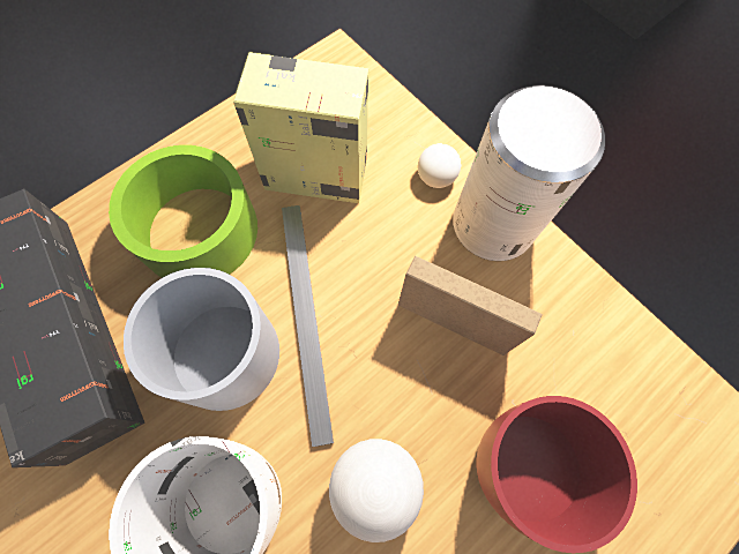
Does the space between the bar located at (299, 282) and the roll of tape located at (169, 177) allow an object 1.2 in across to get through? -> Nope
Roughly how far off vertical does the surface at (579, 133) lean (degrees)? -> 90
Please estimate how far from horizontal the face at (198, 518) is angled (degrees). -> 0
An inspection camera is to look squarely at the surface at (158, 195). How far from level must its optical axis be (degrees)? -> 0
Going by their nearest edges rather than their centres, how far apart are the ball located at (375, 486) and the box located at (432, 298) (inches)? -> 3.6
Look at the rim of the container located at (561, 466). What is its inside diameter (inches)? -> 2.9
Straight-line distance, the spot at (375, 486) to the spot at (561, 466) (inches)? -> 5.3
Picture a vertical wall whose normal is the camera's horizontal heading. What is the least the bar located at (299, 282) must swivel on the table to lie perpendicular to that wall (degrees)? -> 13
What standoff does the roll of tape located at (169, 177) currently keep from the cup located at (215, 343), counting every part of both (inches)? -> 0.7
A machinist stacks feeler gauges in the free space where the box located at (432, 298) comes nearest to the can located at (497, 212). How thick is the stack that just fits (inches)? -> 1.9
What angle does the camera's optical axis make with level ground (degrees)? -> 70
